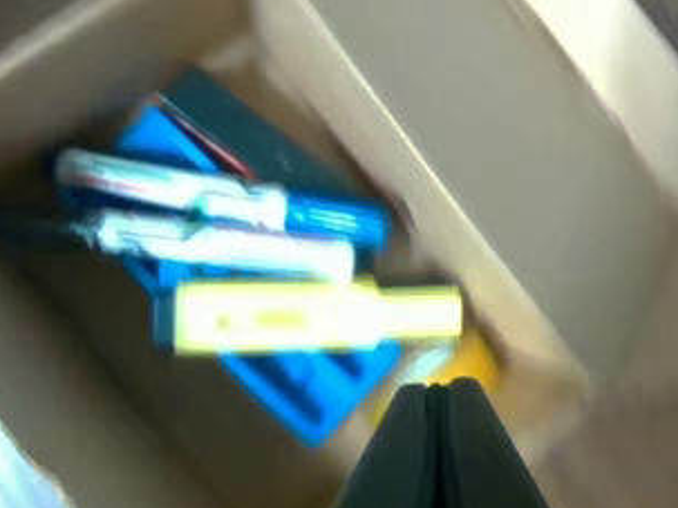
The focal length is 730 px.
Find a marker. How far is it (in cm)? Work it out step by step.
Pixel: (258, 204)
Endpoints: (57, 169), (388, 228)
Span in pixels = √((388 - 57)² + (228 - 169)²) = 336 px
Real span ≈ 12.9 cm
Distance = focal length · real span / span in pixels = 730 · 12.9 / 336 = 28.0 cm
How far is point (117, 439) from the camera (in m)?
0.259
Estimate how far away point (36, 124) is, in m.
0.256
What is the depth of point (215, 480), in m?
0.298
